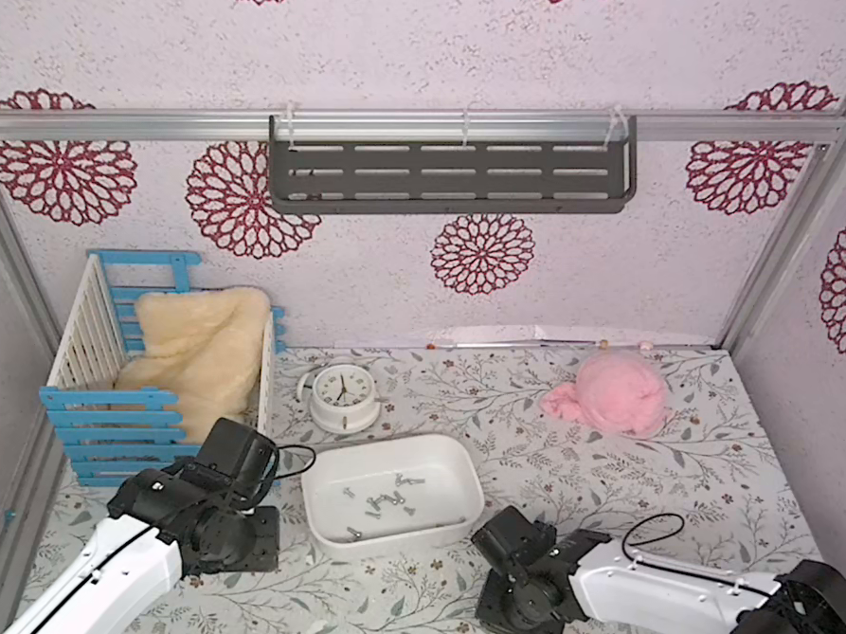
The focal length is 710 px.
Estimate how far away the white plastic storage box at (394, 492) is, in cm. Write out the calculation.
Opposite edges: (304, 507), (484, 477)
Actual size ≈ 26.6 cm
Size in the image = sqrt((484 - 304)^2 + (507 - 477)^2) = 182 px
Distance from the camera = focal length * actual size / size in the image = 710 * 26.6 / 182 = 103.8 cm
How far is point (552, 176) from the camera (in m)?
0.95
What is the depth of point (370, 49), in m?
0.90
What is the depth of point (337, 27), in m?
0.87
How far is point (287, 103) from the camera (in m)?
0.94
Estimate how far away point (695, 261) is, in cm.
115.2
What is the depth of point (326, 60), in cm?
90.9
